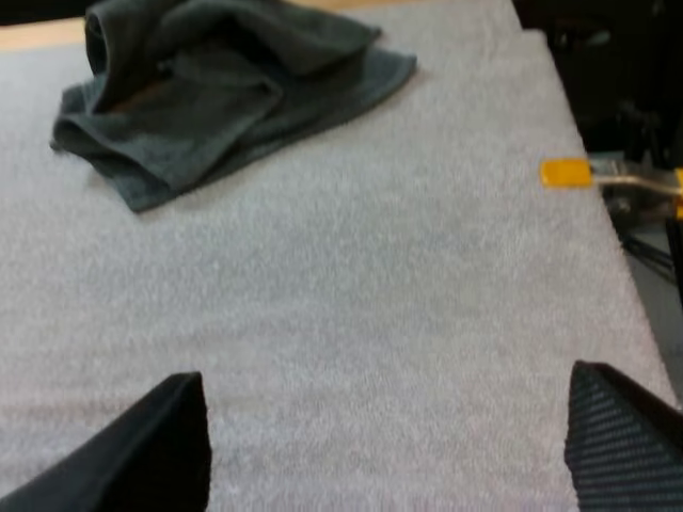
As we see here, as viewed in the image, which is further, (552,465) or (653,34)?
(653,34)

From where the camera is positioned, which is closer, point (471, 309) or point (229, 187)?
point (471, 309)

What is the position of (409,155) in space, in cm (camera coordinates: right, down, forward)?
(4.5, -8.4, 48.9)

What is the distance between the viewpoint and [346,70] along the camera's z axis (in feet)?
1.820

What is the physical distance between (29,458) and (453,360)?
0.839 feet

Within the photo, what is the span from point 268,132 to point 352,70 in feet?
0.335

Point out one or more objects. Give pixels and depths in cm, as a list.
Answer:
- crumpled towel (213, 86): 53.9 cm

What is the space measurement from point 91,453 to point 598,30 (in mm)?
643

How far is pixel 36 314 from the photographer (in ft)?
1.447

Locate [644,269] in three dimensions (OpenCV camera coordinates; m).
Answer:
(0.489, 0.006, 1.088)

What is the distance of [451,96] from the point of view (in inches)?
20.81

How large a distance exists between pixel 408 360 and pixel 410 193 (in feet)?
0.449

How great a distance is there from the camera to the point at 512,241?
0.426m

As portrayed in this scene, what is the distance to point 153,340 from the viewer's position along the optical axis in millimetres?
413

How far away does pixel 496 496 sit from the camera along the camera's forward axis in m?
0.327

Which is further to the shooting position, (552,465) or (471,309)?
(471,309)

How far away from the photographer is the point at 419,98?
53.1 cm

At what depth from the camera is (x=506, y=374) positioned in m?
0.366
